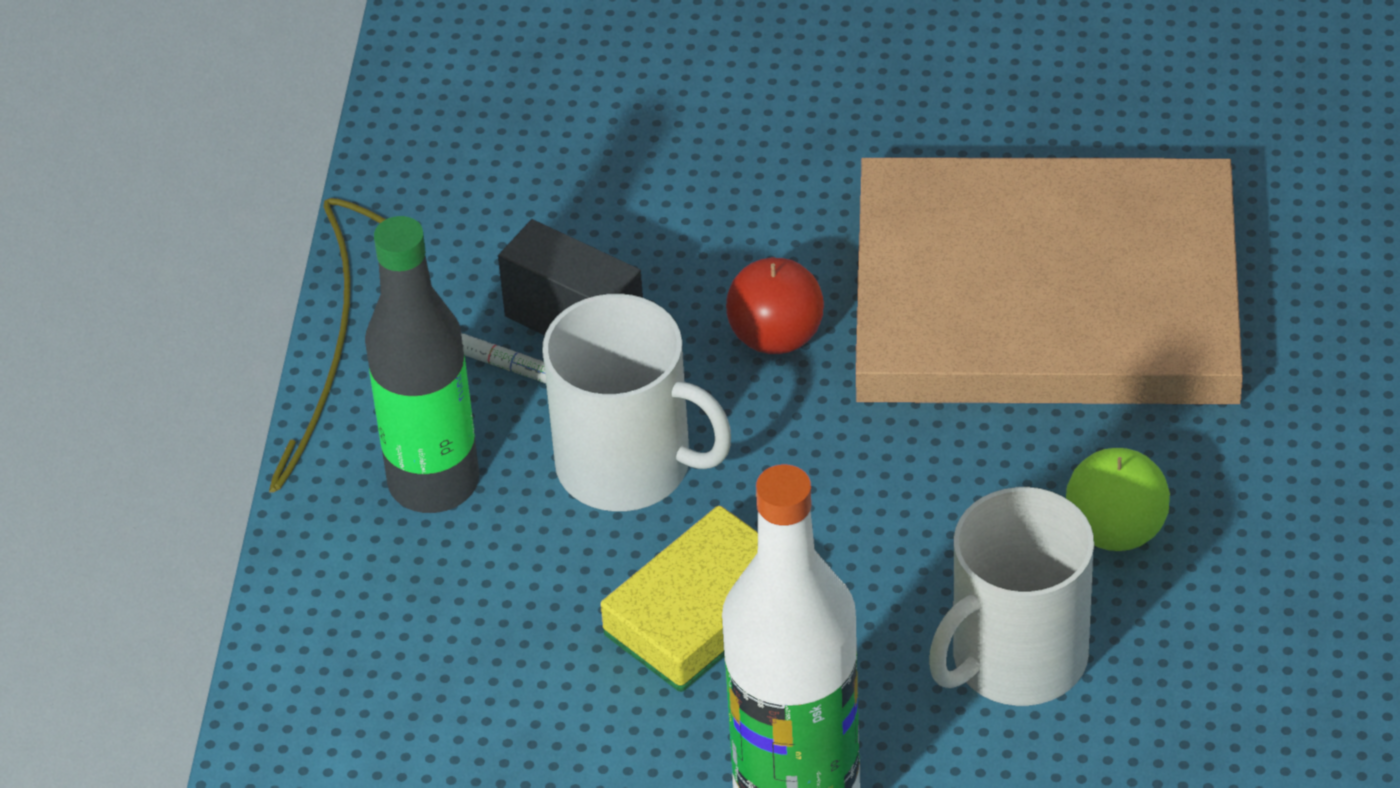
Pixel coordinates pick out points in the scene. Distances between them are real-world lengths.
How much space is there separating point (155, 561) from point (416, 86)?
89.2 centimetres

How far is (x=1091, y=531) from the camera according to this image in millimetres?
2523

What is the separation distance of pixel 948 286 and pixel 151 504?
120.0cm

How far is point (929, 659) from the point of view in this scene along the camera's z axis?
8.290 feet

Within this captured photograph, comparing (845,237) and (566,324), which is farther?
(845,237)

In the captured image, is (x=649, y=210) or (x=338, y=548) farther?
(x=649, y=210)

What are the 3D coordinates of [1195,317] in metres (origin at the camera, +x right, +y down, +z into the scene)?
(0.323, -0.050, 2.737)

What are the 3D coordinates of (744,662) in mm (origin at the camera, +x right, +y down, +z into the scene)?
(25, 153, 2384)

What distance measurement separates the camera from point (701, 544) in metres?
2.627

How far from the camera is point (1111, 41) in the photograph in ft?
9.674

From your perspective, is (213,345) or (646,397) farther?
(213,345)

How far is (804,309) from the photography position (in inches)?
107.65

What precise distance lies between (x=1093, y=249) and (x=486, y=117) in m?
0.446

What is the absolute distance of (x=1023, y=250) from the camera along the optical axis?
2782mm

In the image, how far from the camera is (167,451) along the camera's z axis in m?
3.796

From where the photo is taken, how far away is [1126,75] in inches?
115.20

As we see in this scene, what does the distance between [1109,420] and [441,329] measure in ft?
1.474

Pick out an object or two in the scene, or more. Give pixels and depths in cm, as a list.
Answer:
- bottle (419, 378): 259.6 cm
- sponge (682, 600): 259.8 cm
